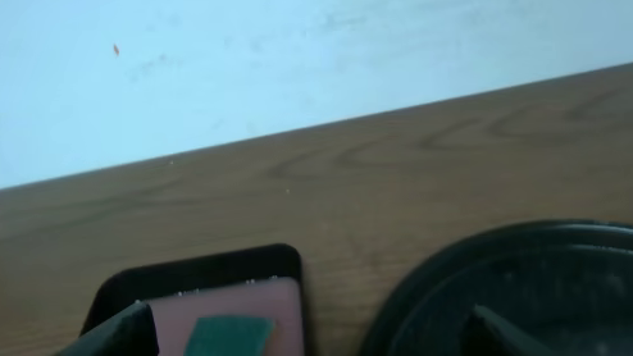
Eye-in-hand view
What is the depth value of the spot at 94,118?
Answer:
563 millimeters
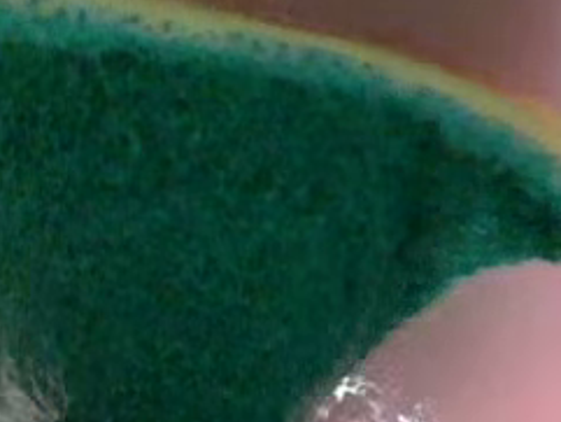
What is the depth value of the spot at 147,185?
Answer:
71 millimeters
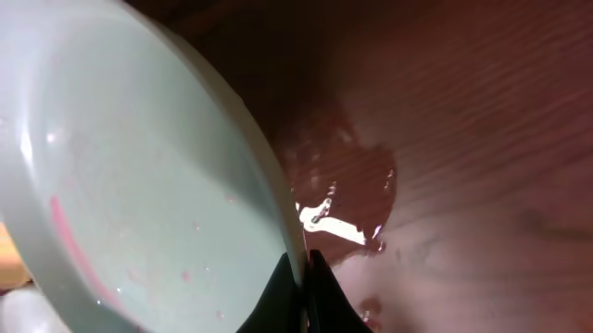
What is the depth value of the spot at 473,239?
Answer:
195 millimeters
